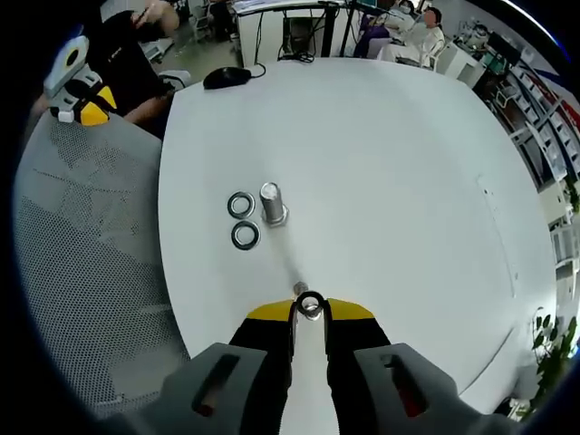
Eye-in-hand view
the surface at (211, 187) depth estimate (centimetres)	24.0
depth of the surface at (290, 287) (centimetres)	20.4
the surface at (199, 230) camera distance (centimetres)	22.0
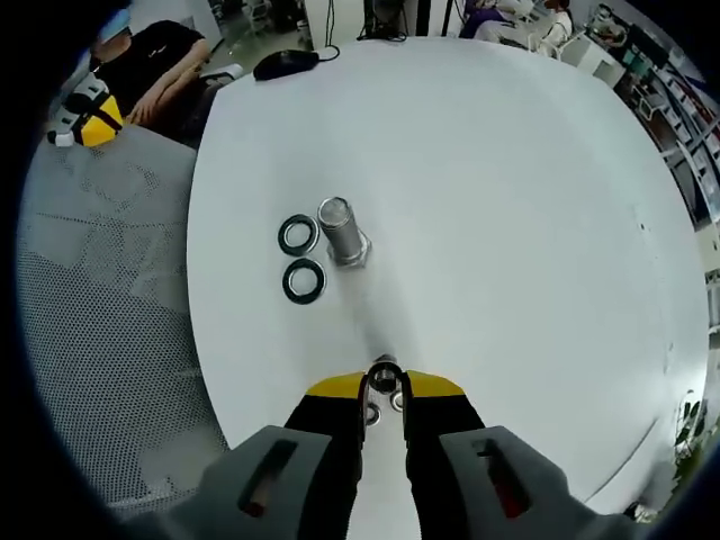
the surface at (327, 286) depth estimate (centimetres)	17.7
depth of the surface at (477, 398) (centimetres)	15.1
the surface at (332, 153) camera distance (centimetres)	20.7
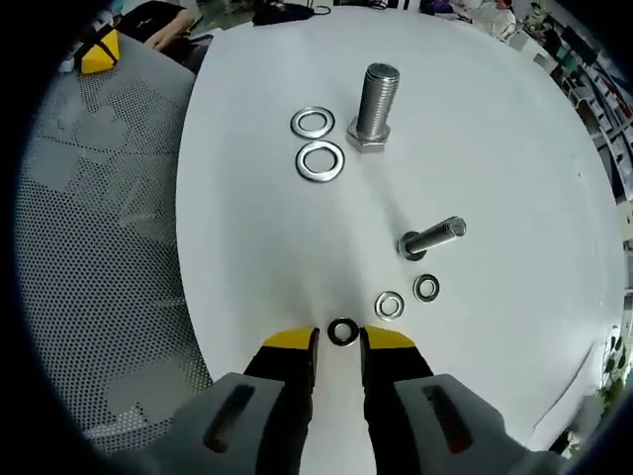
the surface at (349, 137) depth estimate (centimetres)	14.6
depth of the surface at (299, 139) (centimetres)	15.1
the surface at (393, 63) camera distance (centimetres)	17.4
